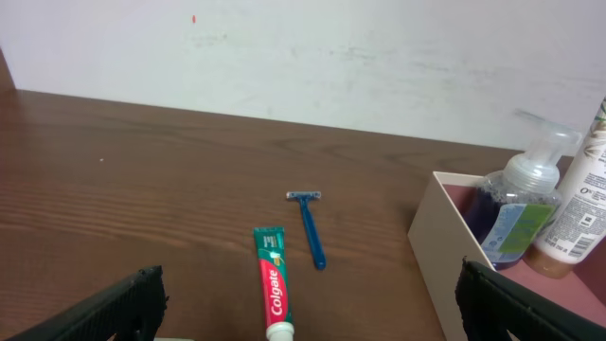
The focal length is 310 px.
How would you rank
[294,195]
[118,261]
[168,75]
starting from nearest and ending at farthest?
1. [118,261]
2. [294,195]
3. [168,75]

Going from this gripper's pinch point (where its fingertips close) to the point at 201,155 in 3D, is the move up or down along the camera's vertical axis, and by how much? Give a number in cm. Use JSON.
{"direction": "up", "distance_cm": 5.8}

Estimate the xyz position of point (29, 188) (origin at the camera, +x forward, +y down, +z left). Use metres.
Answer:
(0.361, 0.021, 0.327)

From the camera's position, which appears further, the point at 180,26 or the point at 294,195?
the point at 180,26

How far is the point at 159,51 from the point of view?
0.552m

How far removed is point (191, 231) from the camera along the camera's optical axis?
1.096 ft

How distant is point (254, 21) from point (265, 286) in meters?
0.440

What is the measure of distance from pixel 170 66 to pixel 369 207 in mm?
442

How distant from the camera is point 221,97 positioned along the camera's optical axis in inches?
23.44

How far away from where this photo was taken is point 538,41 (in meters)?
0.528

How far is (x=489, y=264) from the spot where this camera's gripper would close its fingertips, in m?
0.181

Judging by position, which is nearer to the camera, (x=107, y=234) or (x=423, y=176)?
(x=107, y=234)

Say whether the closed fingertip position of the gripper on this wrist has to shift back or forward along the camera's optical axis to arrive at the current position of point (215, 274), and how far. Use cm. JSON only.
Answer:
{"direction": "forward", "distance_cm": 19.7}

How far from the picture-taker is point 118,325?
0.073 m

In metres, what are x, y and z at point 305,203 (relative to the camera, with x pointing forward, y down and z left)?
(0.389, 0.040, 0.000)

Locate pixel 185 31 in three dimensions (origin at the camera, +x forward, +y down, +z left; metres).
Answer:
(0.532, -0.243, 0.210)

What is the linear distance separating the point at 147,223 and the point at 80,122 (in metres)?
0.305

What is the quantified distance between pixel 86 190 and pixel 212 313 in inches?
9.43

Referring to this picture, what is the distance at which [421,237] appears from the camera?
329 mm

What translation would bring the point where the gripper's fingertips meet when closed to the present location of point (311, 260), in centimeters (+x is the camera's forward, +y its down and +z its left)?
(22.5, 5.9, -0.8)

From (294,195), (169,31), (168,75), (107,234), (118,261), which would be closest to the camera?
(118,261)

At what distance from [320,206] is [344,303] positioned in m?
0.140

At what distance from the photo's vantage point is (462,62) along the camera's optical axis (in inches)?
21.63

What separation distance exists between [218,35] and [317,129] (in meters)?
0.245

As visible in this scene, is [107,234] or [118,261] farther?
[107,234]

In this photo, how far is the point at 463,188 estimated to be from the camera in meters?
0.321

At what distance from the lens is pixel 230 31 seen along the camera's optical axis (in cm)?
53.1
